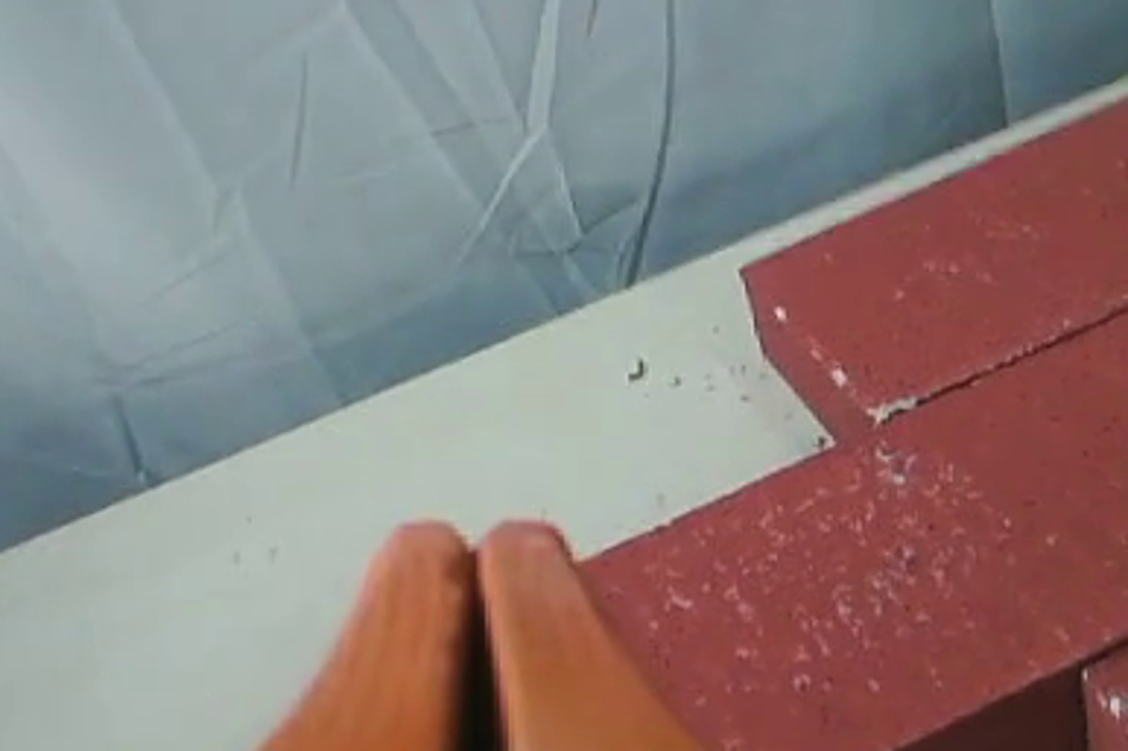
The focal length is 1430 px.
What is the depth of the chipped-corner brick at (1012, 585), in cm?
48.8
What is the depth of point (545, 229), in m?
0.78
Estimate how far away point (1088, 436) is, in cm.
48.9
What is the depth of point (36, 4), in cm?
65.8
